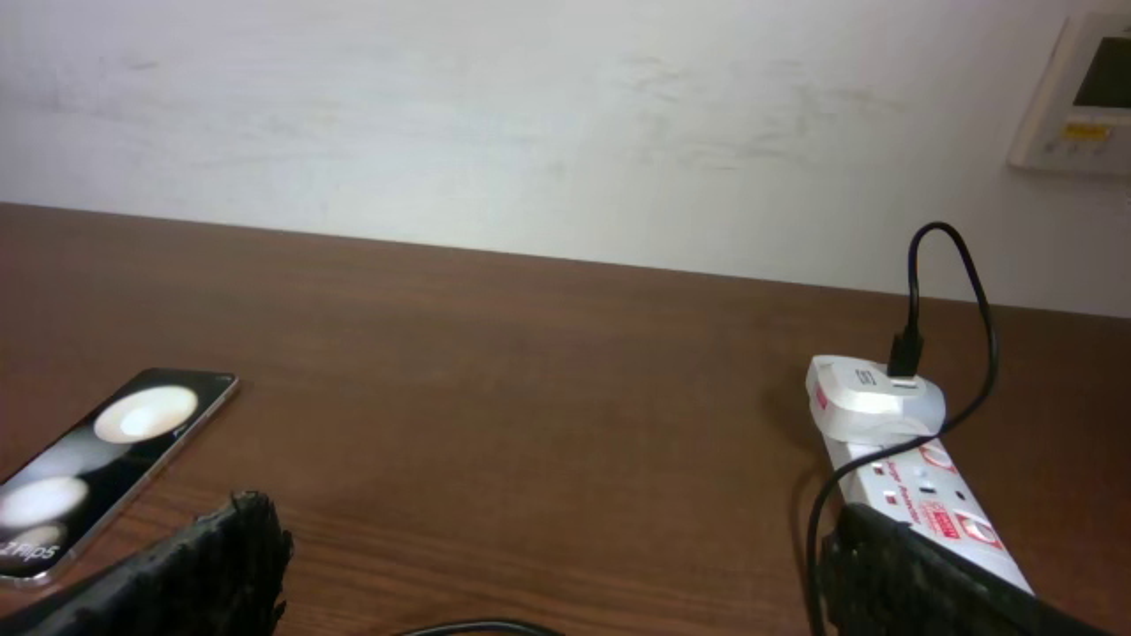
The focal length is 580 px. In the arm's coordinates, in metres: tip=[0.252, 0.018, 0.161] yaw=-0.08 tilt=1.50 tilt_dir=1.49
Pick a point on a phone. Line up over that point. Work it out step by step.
Phone: at (73, 486)
Where the gripper would land: below the image
Error right in the image ≈ -0.263 m
Error up in the image ≈ 0.162 m
Image right, in the arm's axes = (cos(yaw), sin(yaw)) = (cos(-0.08), sin(-0.08)) = (0.997, -0.080)
Image up, in the arm's axes = (-sin(yaw), cos(yaw)) = (0.080, 0.997)
Move = error right * image right + error up * image up = -0.263 * (0.997, -0.080) + 0.162 * (0.080, 0.997) = (-0.249, 0.183) m
Target = tip + move = (0.252, 0.018) + (-0.249, 0.183) = (0.003, 0.201) m
Distance to move = sqrt((-0.249)^2 + 0.183^2) = 0.309 m
Lined up to begin with (within 0.02 m)? 0.309 >= 0.02, so no
